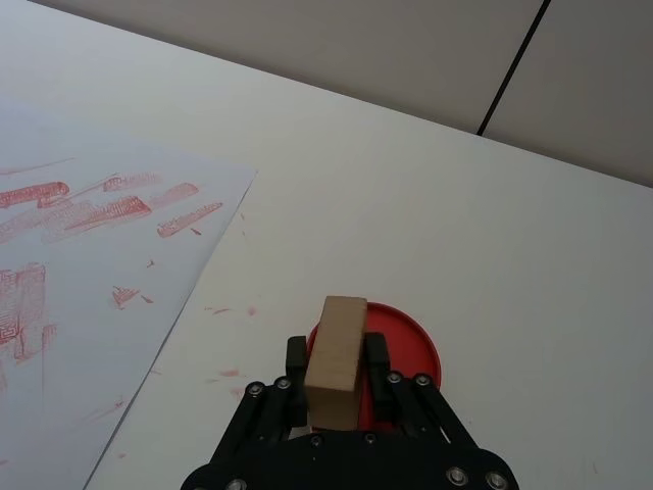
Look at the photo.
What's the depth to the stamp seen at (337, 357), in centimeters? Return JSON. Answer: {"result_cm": 14.9}
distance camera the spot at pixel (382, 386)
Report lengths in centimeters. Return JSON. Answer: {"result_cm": 14.6}
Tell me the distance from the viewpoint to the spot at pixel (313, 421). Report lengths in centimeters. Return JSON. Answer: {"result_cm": 15.2}
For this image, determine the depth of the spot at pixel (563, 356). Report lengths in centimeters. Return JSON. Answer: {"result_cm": 22.1}
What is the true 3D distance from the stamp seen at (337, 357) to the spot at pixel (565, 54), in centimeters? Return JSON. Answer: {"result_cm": 27.4}
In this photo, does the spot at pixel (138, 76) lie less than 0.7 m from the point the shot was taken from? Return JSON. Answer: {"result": true}
